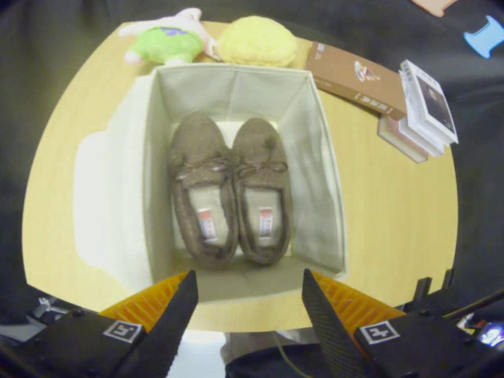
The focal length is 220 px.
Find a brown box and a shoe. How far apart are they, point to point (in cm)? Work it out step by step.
Brown box: pixel (359, 80), depth ≈ 42.5 cm
Shoe: pixel (261, 181), depth ≈ 28.8 cm
Gap in the image plane ≈ 36.3 cm
Depth gap = 42.5 - 28.8 = 13.7 cm
Total distance = √(gap in the image plane² + depth gap²) = √(36.3² + 13.7²) = 38.8 cm
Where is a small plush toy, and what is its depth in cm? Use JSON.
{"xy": [258, 42], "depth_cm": 33.1}
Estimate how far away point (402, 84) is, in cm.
44.8
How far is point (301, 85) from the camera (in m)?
0.262
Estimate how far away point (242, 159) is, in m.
0.295
